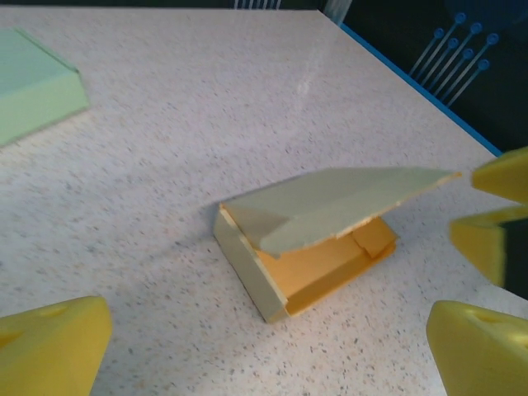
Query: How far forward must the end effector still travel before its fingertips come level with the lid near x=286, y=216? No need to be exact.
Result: 0.12 m.
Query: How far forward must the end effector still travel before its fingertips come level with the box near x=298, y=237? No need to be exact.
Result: 0.09 m.
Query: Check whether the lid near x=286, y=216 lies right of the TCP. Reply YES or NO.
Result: YES
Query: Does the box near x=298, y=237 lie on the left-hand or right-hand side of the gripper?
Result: Should be right.
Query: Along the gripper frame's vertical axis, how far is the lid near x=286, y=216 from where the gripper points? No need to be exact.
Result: In gripper coordinates, the vertical correction needed to align with the lid near x=286, y=216 is 0.04 m down.
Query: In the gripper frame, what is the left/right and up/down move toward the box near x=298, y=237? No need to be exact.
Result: The gripper should go 0.02 m right and 0.03 m down.
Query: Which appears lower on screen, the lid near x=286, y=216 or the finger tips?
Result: In the shot, the finger tips appear lower than the lid near x=286, y=216.
